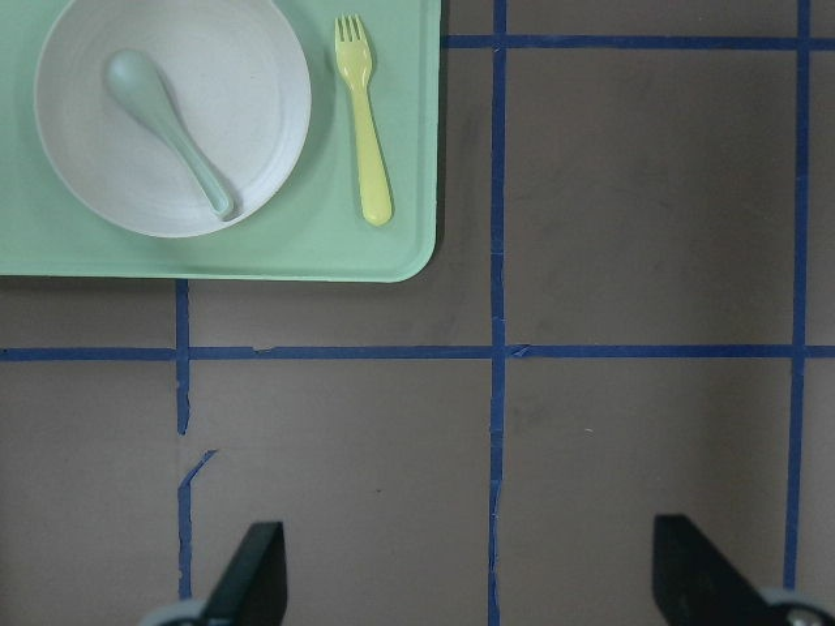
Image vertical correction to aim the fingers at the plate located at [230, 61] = up
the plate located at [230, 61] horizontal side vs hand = left
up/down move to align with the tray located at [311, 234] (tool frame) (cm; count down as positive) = -9
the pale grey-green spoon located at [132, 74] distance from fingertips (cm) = 44
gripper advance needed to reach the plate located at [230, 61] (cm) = 32
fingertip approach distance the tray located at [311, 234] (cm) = 32
